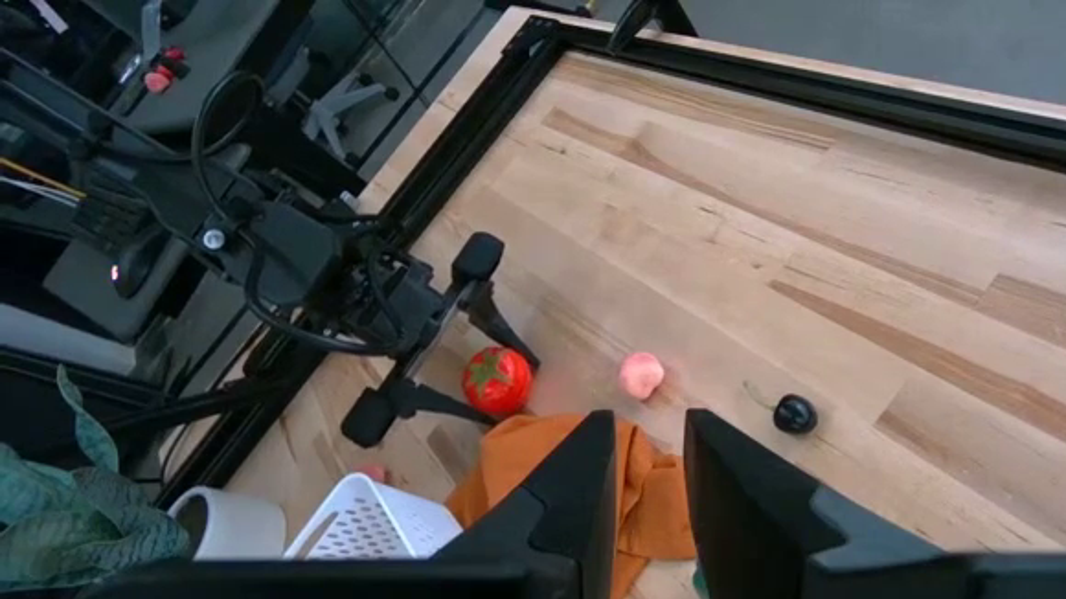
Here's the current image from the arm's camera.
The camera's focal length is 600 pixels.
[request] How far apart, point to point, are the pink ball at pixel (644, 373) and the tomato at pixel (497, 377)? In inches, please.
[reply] 4.7 inches
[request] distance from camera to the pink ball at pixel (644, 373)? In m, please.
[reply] 0.417 metres
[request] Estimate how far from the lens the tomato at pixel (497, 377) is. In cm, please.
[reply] 46.4 centimetres
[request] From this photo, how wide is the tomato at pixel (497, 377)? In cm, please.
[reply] 5.5 centimetres
